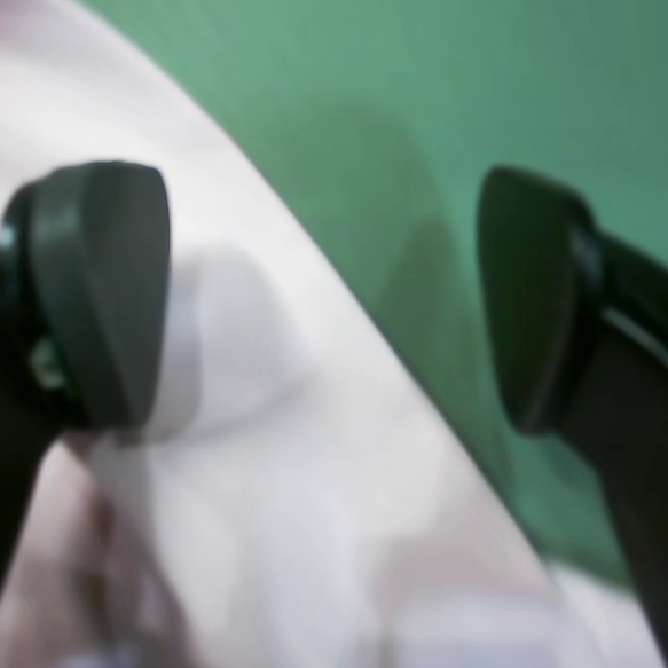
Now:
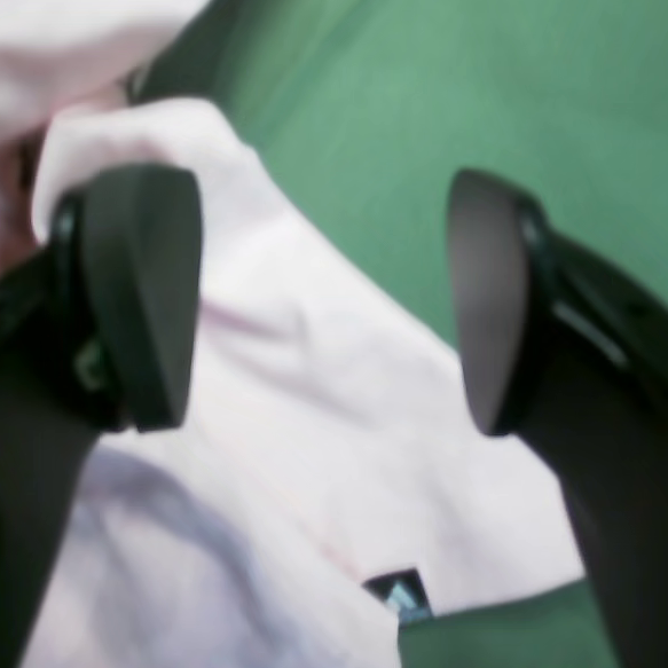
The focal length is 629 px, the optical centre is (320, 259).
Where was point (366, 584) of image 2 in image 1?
out of view
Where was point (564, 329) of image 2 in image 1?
on the gripper
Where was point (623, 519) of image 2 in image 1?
on the gripper
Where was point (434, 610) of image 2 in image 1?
out of view
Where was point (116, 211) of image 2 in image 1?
on the gripper
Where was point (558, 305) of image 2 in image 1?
on the gripper
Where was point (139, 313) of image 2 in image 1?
on the gripper
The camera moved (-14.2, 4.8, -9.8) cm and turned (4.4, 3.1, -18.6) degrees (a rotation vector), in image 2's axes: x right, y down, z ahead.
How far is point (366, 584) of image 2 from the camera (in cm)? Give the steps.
In image 1: out of view, so can't triangulate
Depth ≈ 19.8 cm
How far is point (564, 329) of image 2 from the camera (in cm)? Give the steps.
In image 1: it moves with the camera, so can't triangulate
Depth ≈ 7.8 cm
